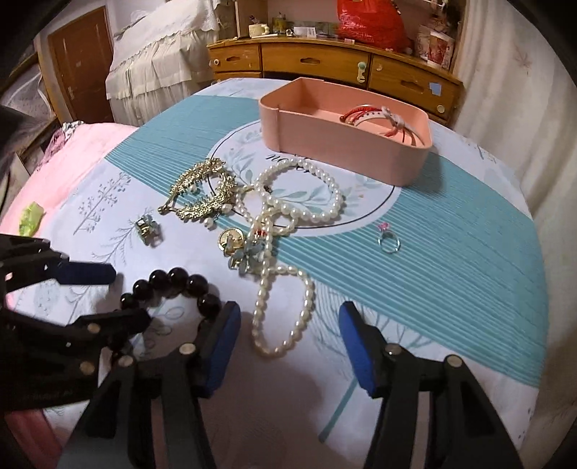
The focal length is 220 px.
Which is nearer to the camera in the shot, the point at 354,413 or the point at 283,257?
the point at 354,413

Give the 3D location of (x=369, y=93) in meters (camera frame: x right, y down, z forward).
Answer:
(0.101, -0.197, 0.217)

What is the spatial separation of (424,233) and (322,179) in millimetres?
99

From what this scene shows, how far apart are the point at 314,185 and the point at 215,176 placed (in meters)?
0.095

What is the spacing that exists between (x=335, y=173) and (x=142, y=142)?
0.976 feet

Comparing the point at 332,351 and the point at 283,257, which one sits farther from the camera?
the point at 283,257

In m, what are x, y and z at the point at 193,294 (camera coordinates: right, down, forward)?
(-0.061, 0.029, 0.128)

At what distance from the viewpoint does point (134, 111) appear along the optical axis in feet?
3.980

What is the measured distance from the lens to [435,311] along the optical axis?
4.81 inches

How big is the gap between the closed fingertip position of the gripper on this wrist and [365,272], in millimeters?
55

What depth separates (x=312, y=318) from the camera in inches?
4.96

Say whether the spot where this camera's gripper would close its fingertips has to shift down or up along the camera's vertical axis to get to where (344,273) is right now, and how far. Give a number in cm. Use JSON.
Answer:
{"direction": "up", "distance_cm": 2.0}

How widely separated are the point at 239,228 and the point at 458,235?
187mm

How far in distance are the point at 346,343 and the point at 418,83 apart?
34.71 inches

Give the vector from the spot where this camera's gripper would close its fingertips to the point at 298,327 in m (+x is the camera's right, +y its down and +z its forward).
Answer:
(0.004, 0.010, -0.006)

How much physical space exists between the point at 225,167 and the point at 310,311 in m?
0.159

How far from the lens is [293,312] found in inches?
5.03

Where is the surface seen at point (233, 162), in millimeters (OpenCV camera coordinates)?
(-57, -87, 207)

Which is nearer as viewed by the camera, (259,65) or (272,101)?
(272,101)

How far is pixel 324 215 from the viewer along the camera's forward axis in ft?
0.523

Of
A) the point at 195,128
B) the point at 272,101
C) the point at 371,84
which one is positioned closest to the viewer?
the point at 272,101

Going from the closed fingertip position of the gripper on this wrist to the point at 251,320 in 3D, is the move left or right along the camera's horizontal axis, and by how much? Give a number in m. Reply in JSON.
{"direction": "left", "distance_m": 0.024}

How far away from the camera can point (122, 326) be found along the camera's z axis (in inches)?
3.75

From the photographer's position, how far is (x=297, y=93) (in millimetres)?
245

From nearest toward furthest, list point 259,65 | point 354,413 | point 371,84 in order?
point 354,413
point 371,84
point 259,65

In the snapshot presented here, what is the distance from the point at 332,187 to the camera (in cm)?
18.0

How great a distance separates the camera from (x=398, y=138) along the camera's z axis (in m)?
0.233
